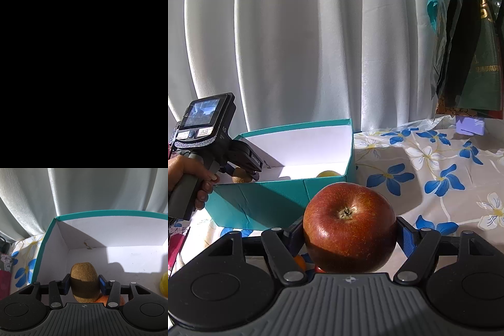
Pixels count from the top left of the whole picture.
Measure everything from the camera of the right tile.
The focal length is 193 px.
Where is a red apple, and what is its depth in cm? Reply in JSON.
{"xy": [349, 227], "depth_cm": 10.1}
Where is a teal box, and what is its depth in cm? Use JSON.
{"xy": [270, 201], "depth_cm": 25.9}
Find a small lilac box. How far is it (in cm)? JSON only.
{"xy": [470, 124], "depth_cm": 38.2}
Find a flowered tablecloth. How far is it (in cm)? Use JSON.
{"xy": [464, 181], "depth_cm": 35.3}
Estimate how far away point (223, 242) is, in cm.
7.2
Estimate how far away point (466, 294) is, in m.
0.04
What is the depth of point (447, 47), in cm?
26.6
